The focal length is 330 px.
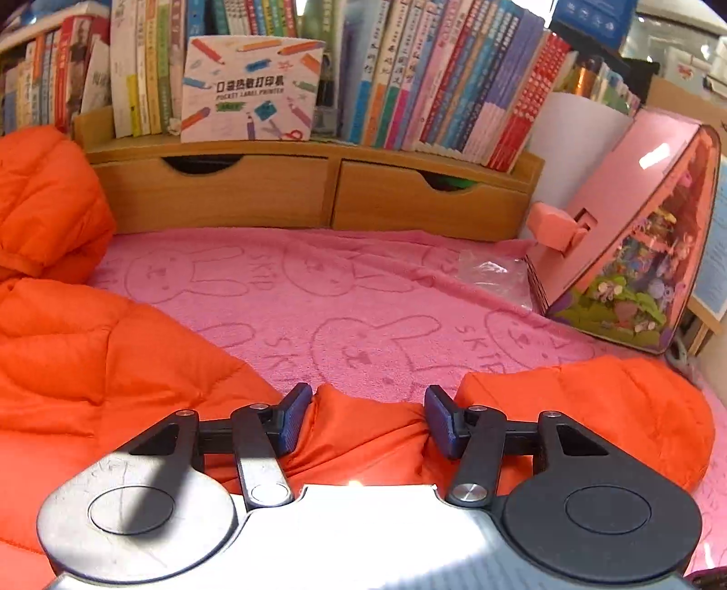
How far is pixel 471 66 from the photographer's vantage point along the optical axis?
28.6cm

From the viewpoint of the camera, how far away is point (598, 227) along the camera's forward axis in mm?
245

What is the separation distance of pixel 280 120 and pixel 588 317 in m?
0.320

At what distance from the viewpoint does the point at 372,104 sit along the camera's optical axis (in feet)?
0.900

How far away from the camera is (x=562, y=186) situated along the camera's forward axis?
1.058 ft

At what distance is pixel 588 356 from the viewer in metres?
0.248

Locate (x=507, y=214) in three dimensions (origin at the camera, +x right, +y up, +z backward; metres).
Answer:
(0.156, 0.112, -0.359)

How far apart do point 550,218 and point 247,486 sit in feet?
0.992

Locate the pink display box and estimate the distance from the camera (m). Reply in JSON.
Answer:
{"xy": [636, 227], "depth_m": 0.213}

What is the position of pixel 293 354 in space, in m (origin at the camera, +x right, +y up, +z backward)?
(-0.045, -0.025, -0.192)

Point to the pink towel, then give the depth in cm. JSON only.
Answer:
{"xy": [364, 291], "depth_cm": 25.7}

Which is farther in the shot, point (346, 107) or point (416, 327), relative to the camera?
point (346, 107)

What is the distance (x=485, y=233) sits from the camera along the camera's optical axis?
1.192 feet

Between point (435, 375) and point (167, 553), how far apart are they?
0.593 feet

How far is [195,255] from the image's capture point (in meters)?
0.243

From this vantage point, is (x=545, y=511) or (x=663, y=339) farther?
(x=663, y=339)

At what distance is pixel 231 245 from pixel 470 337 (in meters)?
0.201

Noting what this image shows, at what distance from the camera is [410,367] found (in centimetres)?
20.3

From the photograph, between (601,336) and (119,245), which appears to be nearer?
(119,245)

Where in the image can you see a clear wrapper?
[491, 272]
